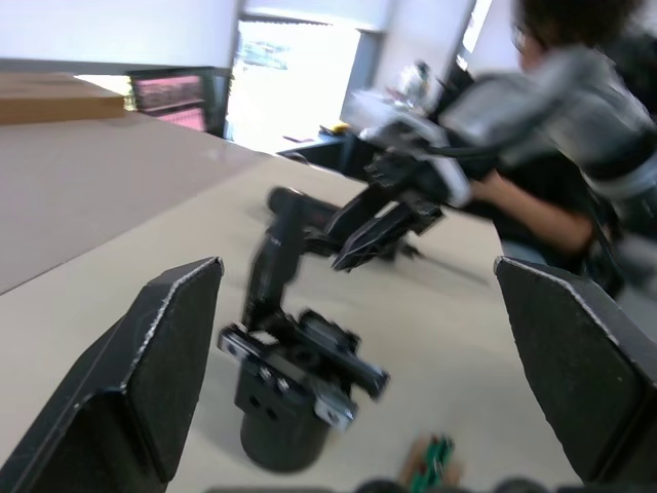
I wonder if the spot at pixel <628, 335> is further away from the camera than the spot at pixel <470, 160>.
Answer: nope
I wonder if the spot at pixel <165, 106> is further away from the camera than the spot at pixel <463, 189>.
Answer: yep
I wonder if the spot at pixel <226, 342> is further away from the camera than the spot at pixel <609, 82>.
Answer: nope
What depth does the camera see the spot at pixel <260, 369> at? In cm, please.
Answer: 18.4
